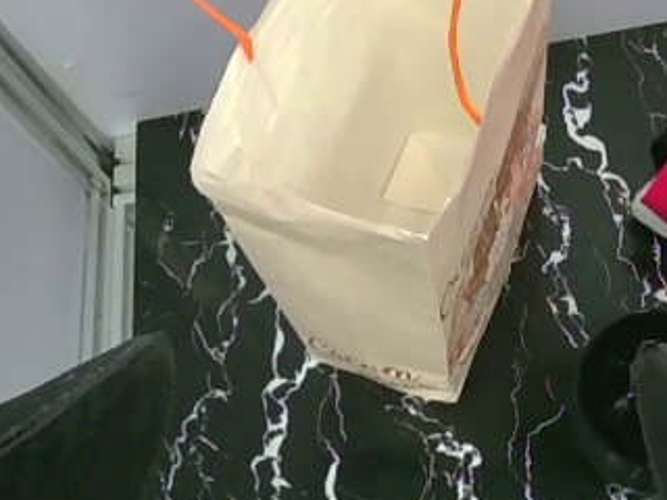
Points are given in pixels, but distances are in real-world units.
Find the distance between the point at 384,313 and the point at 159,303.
That's roughly 28.1 centimeters.
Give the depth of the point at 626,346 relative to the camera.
Roughly 44.8 centimeters.
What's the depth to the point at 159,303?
Maybe 65.8 centimeters.
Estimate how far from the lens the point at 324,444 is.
57.8 centimeters.
